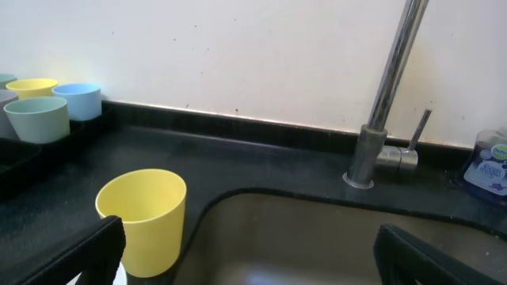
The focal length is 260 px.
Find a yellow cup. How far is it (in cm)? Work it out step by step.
Position in the image: (141, 197)
Edge pixels: (129, 173), (173, 263)
Size in the image = sqrt((173 - 129)^2 + (263 - 173)^2) = 100 px
Actual size: about 10.0 cm
Depth = focal length * actual size / size in the image = 260 * 10.0 / 100 = 26.0 cm
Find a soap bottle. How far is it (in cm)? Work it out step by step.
Position in the image: (483, 177)
Edge pixels: (481, 131), (481, 197)
Size in the image = 197 - 131 = 66 px
Actual size: about 10.8 cm
Depth = focal length * actual size / size in the image = 260 * 10.8 / 66 = 42.5 cm
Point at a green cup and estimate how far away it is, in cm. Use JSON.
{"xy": [37, 115], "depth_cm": 36.3}
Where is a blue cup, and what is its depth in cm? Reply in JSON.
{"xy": [69, 91], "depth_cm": 48.1}
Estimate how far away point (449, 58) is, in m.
0.413
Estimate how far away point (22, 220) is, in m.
0.301
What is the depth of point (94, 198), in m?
0.344
